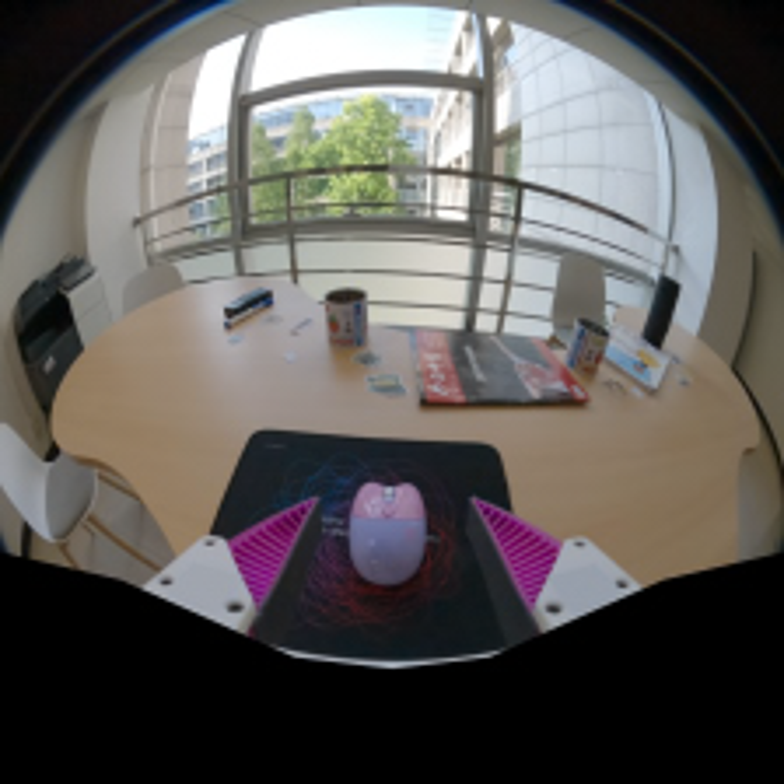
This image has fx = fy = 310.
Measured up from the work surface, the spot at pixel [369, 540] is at 0.042 m.
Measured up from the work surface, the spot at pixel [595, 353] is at 0.047 m.
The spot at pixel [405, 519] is 0.042 m above the work surface.
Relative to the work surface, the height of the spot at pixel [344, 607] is 0.000 m.
